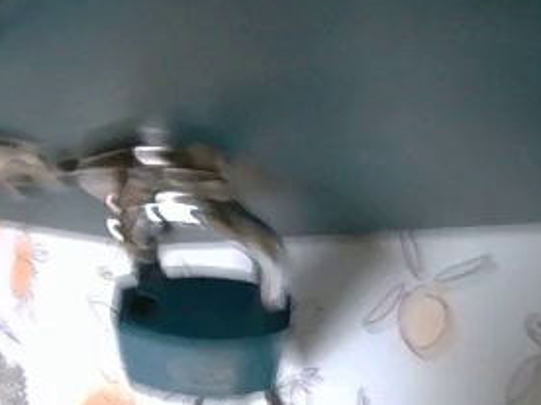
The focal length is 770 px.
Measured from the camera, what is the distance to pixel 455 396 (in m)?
0.102

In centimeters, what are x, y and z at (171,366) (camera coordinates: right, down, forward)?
(-1.4, 2.3, 10.7)

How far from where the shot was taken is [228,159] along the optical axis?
8.7cm

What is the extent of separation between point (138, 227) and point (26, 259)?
0.145 metres

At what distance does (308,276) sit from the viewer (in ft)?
0.429

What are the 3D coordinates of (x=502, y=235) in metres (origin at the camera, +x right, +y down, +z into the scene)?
(0.031, 0.005, 0.102)

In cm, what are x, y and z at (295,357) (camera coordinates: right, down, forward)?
(0.4, 2.7, 12.9)

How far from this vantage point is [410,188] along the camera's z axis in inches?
3.52

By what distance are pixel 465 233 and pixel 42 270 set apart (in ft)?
0.471

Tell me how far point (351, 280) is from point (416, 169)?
4.4 centimetres

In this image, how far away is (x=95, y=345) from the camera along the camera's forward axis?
0.606ft

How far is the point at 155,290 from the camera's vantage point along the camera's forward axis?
109mm

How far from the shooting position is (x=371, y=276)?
11.9cm

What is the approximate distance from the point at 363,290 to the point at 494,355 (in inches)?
1.05

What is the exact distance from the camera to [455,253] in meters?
0.107

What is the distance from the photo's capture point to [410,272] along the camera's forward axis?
0.113m

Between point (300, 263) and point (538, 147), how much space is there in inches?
2.67
